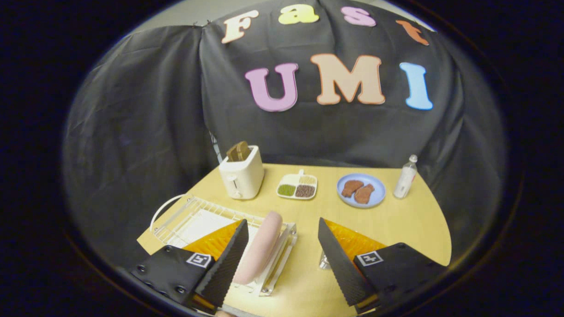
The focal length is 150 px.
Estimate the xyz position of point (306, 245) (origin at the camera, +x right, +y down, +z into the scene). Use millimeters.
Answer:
(66, 273, 347)

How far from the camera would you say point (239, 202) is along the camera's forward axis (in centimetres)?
56.0

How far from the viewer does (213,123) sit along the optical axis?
0.92 m

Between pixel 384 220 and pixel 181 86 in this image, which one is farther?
pixel 181 86

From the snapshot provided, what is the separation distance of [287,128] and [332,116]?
0.26 meters

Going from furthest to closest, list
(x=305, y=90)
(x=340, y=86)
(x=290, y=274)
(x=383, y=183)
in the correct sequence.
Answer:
(x=305, y=90), (x=340, y=86), (x=383, y=183), (x=290, y=274)

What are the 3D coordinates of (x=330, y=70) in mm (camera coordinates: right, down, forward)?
(236, -504, 602)

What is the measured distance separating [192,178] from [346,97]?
3.348 ft

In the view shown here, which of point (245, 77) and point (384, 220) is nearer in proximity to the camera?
point (384, 220)

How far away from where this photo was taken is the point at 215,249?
78mm

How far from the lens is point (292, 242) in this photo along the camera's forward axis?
0.36 metres

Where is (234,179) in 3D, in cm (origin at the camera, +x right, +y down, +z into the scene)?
(-17.3, 8.5, 52.6)

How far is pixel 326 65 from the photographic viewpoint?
594 millimetres

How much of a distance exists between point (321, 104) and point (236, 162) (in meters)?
0.52

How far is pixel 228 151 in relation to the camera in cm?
60.3

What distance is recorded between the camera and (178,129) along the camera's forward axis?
0.72 metres

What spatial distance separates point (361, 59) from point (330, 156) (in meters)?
0.65

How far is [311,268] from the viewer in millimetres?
270

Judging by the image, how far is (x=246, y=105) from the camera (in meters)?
0.83

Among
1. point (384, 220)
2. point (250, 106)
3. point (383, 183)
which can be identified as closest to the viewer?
point (384, 220)

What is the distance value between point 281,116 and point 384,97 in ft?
1.87

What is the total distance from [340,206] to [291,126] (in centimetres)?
55.2
